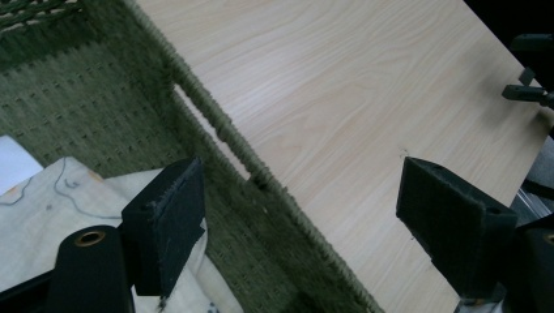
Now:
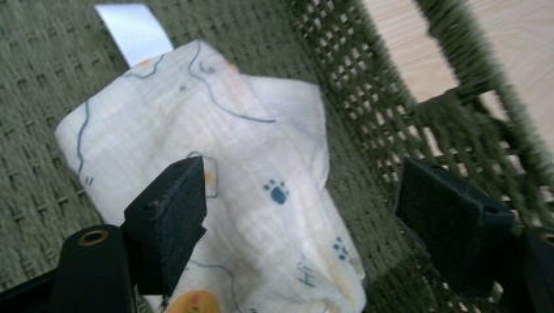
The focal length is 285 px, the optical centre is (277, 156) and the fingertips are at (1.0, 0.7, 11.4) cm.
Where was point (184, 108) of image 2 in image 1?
[51, 226]
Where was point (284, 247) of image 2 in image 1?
out of view
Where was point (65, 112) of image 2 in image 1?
out of view
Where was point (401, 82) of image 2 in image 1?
[230, 167]
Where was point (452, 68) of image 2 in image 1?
[242, 163]
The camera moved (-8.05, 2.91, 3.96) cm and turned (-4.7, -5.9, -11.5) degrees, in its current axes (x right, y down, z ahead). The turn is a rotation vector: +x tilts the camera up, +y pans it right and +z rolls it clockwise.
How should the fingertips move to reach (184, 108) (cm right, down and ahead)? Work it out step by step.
Same point in image 1: (51, 226)
Lens distortion: small
Corrected for the turn = (51, 226) rotated by (4.7, 5.9, 11.5) degrees = (91, 158)
Shift in x = 91 − 184 = -93 px
Pixels from centre = 91 − 277 = -186 px
Depth = (focal length × move right − pixels from centre × move ahead) ÷ shift = (285 × (-8.05) − (-186) × 3.96) ÷ (-93) = (-2294.25 − (-736.56)) ÷ (-93) = -1557.69 ÷ (-93) = 16.7 cm
Right of the camera = (x − centre x) × depth ÷ focal length = (184 − 277) × 16.7 ÷ 285 = -5.4 cm
Down from the camera = (y − centre y) × depth ÷ focal length = (108 − 156) × 16.7 ÷ 285 = -2.8 cm
Offset = (right, down, depth) − fingertips = (-5.4, -2.8, 16.7) − (1.0, 0.7, 11.4) = (-6.4, -3.5, 5.3) cm
Is that point where the fingertips would close? no
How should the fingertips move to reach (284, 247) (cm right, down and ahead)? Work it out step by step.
Same point in image 1: out of view, so can't triangulate
Estimated depth ≈ 14.5 cm
Right of the camera = (x − centre x) × depth ÷ focal length = (284 − 277) × 14.5 ÷ 285 = 0.4 cm
Down from the camera = (y − centre y) × depth ÷ focal length = (247 − 156) × 14.5 ÷ 285 = 4.6 cm
Offset = (right, down, depth) − fingertips = (0.4, 4.6, 14.5) − (1.0, 0.7, 11.4) = (-0.6, 3.9, 3.1) cm
Is that point where the fingertips would close? no
